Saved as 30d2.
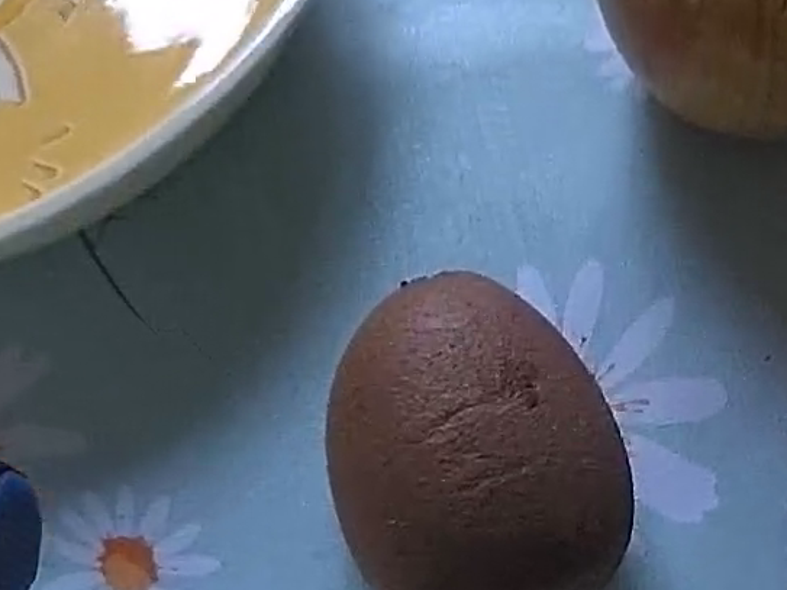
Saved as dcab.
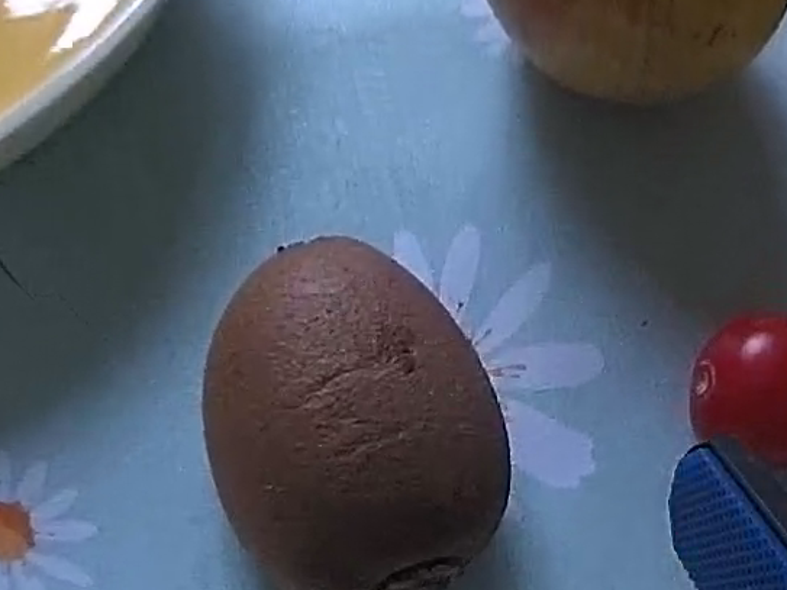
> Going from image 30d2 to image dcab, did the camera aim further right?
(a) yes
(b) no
(a) yes
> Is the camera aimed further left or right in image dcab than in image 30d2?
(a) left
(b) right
(b) right
